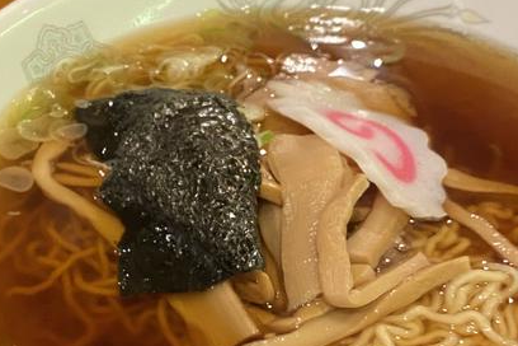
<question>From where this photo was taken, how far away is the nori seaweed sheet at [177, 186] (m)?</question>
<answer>0.384 m.</answer>
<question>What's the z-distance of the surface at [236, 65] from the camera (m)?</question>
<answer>0.456 m.</answer>
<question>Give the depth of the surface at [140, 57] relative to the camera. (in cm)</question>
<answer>45.5 cm.</answer>
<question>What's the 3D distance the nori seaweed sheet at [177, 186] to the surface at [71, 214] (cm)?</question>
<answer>4.8 cm.</answer>
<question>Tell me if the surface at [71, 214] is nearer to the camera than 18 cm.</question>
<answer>No.</answer>
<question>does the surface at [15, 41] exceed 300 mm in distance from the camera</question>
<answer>Yes.</answer>
